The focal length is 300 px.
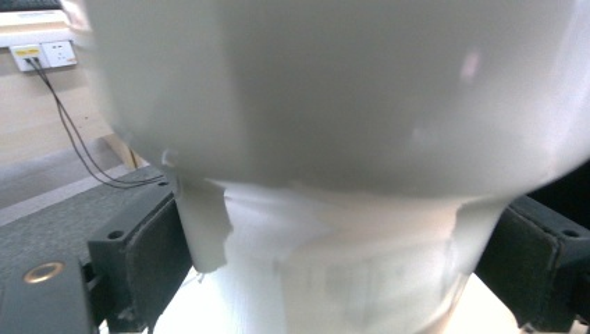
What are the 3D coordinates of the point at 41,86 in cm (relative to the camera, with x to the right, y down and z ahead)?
(-93.3, -29.5, 109.9)

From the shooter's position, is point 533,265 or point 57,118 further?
point 57,118

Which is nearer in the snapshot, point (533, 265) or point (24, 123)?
point (533, 265)

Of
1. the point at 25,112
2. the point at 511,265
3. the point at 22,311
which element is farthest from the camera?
the point at 25,112

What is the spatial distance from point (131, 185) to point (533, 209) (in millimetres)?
1562

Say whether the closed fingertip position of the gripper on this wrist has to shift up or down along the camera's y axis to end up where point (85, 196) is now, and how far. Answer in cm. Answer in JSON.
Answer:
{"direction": "down", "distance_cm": 12.3}

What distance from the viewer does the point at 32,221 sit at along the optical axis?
120.3 cm

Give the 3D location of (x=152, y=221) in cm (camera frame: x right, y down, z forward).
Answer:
(-3.4, 1.3, 7.1)

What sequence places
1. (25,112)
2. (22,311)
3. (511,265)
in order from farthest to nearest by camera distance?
(25,112)
(511,265)
(22,311)

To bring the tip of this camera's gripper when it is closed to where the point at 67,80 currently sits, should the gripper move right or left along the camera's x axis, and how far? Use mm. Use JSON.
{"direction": "left", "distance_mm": 880}

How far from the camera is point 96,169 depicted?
4.694ft

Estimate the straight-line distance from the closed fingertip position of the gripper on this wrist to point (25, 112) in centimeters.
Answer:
142.7

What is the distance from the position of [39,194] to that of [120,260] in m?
1.673

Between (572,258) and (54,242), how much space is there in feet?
4.810

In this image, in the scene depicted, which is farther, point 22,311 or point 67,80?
point 67,80

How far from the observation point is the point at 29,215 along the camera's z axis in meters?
1.231

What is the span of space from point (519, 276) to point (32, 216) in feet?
5.334

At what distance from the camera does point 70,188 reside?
4.465 ft

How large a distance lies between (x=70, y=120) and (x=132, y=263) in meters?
1.469

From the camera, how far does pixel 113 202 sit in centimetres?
130.5

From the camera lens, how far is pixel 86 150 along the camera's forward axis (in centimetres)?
133.9

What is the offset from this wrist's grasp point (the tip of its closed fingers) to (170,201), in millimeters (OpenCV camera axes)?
(-42, 1, -35)

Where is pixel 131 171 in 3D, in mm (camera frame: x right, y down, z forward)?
(-800, 22, 1469)

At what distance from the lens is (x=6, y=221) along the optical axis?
1.199 m

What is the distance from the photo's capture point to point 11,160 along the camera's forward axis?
3.764 ft

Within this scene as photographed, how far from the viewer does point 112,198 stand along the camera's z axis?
1.324m
